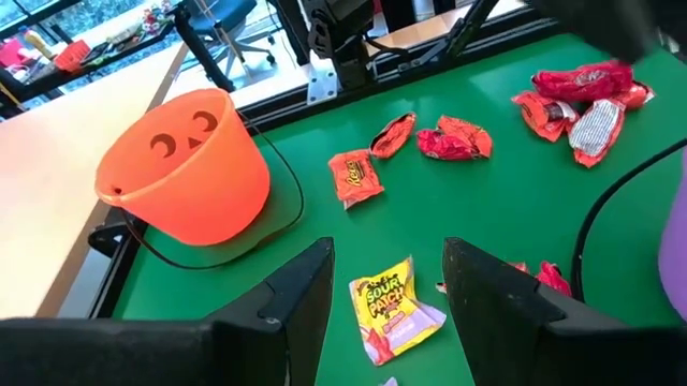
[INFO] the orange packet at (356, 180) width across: 5 cm
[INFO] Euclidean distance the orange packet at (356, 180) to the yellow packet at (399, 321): 17 cm
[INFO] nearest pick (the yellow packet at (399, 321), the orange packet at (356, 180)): The yellow packet
